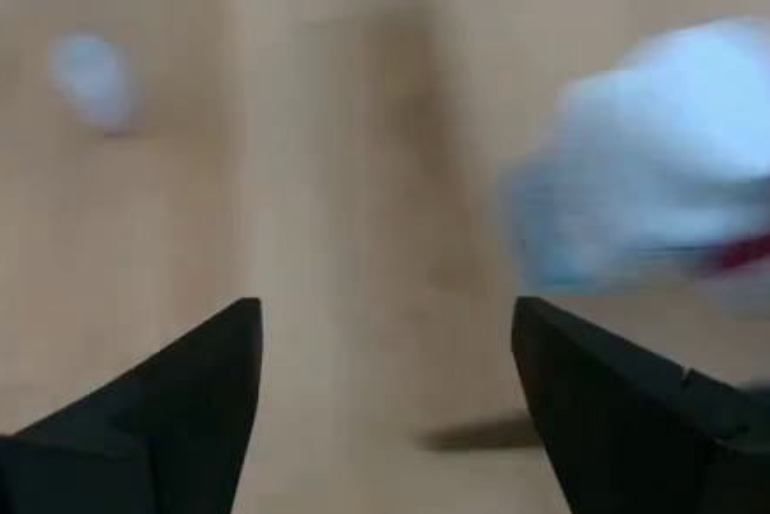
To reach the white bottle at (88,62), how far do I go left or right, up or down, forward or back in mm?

left by 147 / up by 28 / forward by 231

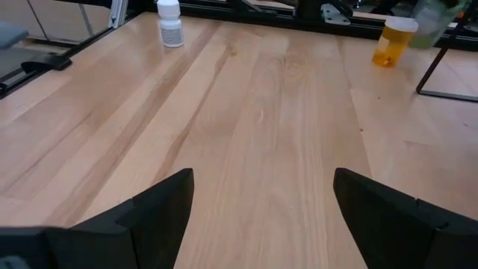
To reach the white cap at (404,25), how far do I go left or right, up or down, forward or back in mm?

right by 233 / up by 85 / forward by 299

